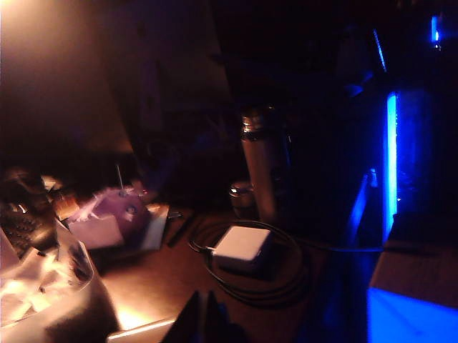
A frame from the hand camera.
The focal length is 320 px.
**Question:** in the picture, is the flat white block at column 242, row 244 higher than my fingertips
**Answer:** yes

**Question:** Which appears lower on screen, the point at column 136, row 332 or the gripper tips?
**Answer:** the point at column 136, row 332

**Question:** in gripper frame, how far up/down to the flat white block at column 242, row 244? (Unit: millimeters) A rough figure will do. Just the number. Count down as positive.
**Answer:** 299

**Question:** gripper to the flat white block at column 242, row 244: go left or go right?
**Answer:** right

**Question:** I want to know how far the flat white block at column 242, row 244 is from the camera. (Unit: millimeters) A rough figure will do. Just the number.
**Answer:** 532

